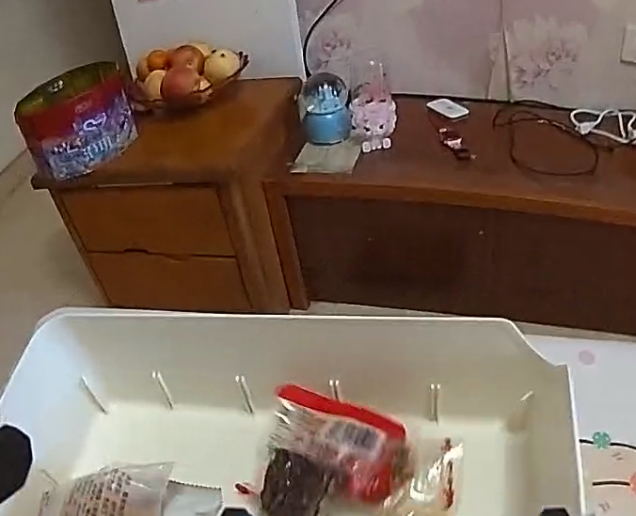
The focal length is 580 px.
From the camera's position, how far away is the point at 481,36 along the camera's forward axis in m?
1.21

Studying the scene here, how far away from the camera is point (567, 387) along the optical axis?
24.4 centimetres

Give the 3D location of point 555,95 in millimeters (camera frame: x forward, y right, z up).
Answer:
(1243, 539, 404)

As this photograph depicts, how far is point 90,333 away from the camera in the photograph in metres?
0.34

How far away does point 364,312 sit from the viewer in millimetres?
1324

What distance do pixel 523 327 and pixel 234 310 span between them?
2.119ft

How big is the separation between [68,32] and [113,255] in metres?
1.76

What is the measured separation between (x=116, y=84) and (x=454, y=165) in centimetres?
68.4

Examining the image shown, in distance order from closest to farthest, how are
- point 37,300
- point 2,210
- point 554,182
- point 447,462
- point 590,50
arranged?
point 447,462 → point 554,182 → point 590,50 → point 37,300 → point 2,210

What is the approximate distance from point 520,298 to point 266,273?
54.3cm

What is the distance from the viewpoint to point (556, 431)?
0.819 feet

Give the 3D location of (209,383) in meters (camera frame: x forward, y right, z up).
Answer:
(0.352, -0.069, -0.077)

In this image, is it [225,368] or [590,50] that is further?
[590,50]

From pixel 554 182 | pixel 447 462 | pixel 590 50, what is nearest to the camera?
pixel 447 462

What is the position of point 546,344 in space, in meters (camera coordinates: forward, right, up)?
(0.368, 0.155, -0.056)

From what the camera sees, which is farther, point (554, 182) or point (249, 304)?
point (249, 304)

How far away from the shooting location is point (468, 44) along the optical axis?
1.24 meters

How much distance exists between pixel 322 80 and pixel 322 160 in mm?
172

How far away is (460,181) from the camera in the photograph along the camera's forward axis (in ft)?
3.48

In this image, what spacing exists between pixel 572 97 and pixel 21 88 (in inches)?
84.80

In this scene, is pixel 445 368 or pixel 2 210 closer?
pixel 445 368

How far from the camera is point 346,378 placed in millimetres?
326

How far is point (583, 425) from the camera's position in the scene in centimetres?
31.8
